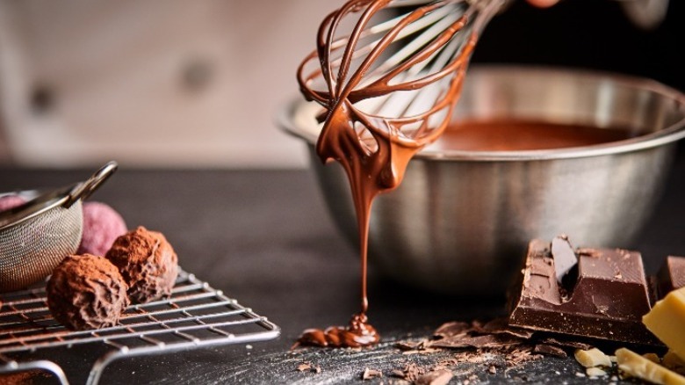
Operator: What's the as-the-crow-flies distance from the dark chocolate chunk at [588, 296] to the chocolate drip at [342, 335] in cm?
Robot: 9.6 cm.
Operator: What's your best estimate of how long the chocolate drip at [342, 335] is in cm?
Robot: 3.1 cm.
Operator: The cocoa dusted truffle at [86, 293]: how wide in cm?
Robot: 3.0 cm.
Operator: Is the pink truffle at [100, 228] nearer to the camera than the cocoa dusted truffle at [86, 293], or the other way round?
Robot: The cocoa dusted truffle.
